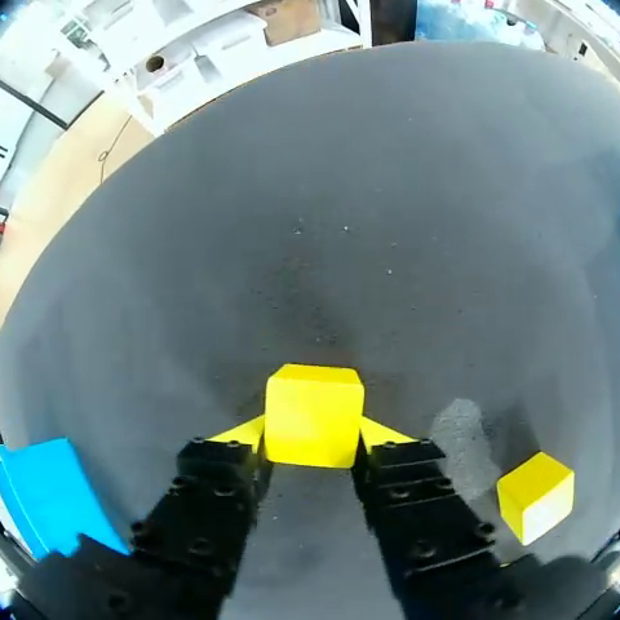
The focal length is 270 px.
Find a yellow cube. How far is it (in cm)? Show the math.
Position in the image: (314, 406)
Edges: (265, 412), (361, 419)
Apparent span = √((361 − 265)² + (419 − 412)²) = 96 px
True span ≈ 2.9 cm
Depth = focal length × true span ÷ apparent span = 270 × 2.9 ÷ 96 = 8.2 cm
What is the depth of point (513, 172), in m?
0.102
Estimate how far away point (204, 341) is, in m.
0.119
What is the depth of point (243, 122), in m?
0.127
